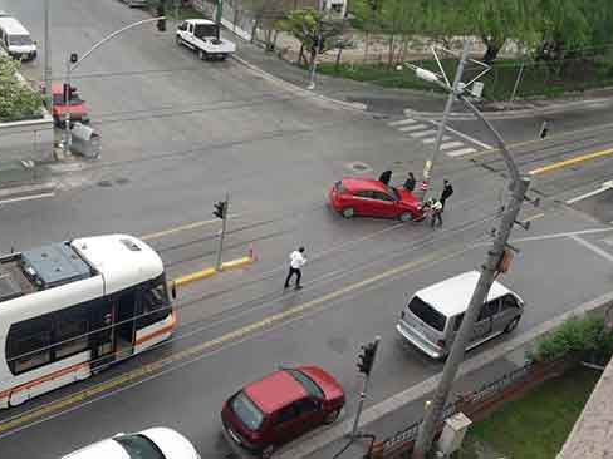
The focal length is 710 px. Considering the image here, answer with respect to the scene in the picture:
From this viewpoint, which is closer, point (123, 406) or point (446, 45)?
point (123, 406)

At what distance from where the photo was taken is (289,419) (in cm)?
1610

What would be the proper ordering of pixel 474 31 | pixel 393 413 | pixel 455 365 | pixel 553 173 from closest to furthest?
pixel 455 365, pixel 393 413, pixel 553 173, pixel 474 31

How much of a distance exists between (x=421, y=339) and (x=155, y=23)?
37.3 metres

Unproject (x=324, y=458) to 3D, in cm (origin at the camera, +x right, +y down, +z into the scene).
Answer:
(41, 526, 1640)

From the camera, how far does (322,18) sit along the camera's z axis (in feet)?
145

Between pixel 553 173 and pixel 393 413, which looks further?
pixel 553 173

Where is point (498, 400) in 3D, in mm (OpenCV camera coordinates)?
(4854, 4355, 18393)

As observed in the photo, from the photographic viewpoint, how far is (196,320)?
20.2 meters

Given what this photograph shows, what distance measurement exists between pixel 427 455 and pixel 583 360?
626 centimetres

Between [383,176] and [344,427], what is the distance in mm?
13321

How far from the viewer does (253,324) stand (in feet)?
67.0

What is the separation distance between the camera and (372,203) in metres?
27.2

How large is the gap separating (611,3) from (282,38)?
72.7ft

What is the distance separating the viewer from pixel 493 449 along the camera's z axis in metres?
17.2

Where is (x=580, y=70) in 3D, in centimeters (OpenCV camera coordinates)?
(1942, -1127, 5167)

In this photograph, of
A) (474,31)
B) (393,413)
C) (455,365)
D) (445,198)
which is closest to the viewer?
(455,365)

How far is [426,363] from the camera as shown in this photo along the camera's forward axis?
20.3m

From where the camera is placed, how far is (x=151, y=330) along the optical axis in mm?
17833

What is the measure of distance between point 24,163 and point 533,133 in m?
27.2

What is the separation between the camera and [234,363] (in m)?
18.9

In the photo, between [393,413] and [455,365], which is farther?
[393,413]

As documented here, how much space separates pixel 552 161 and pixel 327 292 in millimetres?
19306
